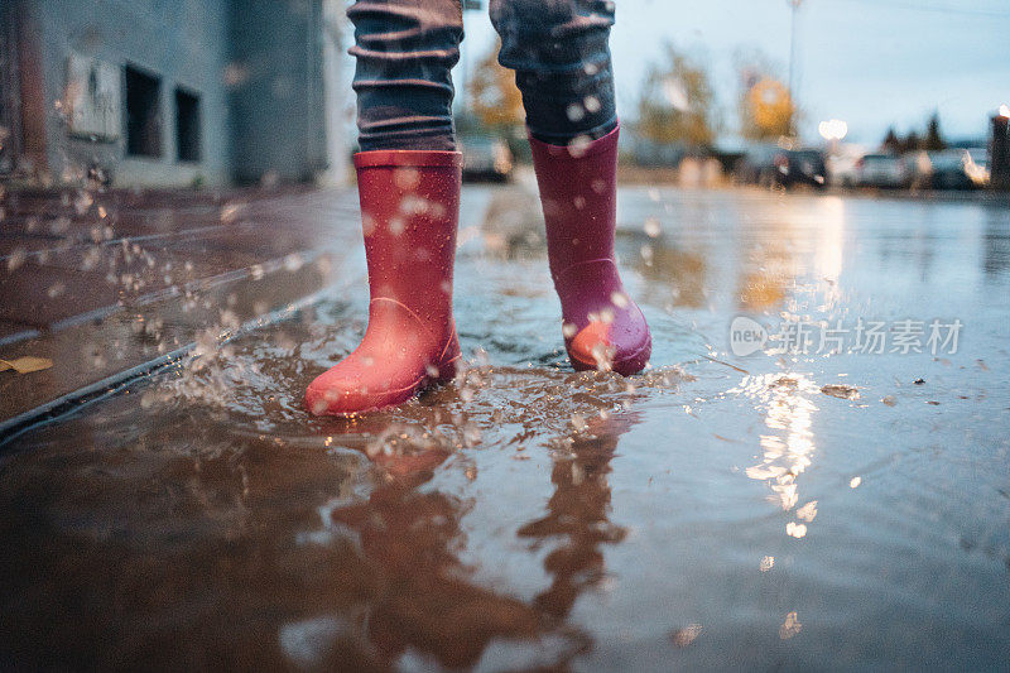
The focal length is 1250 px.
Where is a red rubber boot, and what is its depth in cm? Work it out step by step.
Pixel: (402, 284)
Opposite edges: (379, 408), (424, 153)
Size in the image = √((424 - 379)² + (408 - 153)²) = 259 px
Physical size ≈ 24.2 cm
Depth = focal length × physical size / size in the image = 1250 × 24.2 / 259 = 116.8 cm
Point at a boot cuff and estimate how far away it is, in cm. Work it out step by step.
Pixel: (408, 158)
Opposite edges: (355, 158), (462, 158)
Size in the image = 462 - 355 = 107 px
Physical size ≈ 10.0 cm
Depth = focal length × physical size / size in the image = 1250 × 10.0 / 107 = 116.8 cm
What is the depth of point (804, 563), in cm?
97.6
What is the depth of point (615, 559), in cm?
97.7
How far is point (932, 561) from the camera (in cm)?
97.7
